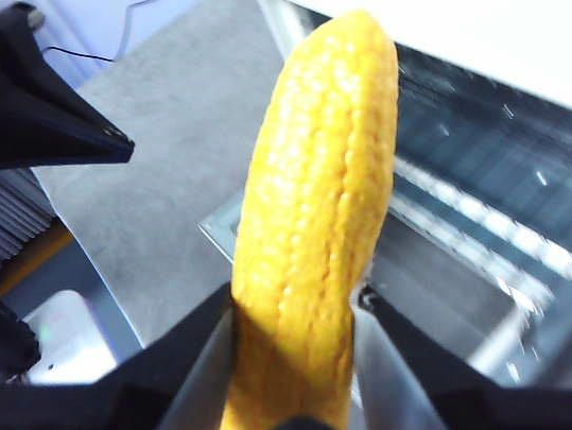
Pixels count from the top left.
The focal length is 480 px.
### At which pixel can you see the glossy yellow corn, and how far away, in inches? Return JSON.
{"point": [314, 213], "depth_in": 4.3}

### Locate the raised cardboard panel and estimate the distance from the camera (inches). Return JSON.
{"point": null, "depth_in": null}

